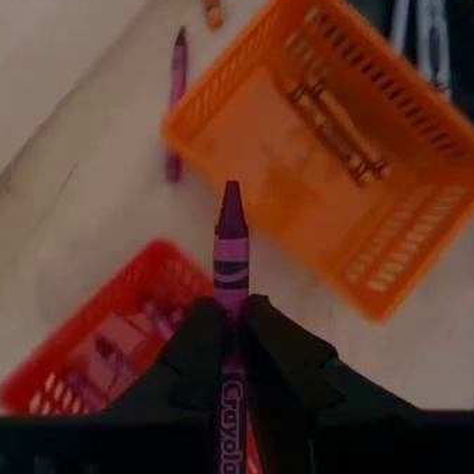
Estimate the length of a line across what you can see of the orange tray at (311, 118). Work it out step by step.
Real span ≈ 15.2 cm
Edge pixels: (229, 49), (448, 242)
Span in pixels = sqrt((448 - 229)^2 + (242 - 49)^2) = 292 px
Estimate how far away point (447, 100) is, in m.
0.290
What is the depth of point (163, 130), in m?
0.219
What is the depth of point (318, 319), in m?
0.292
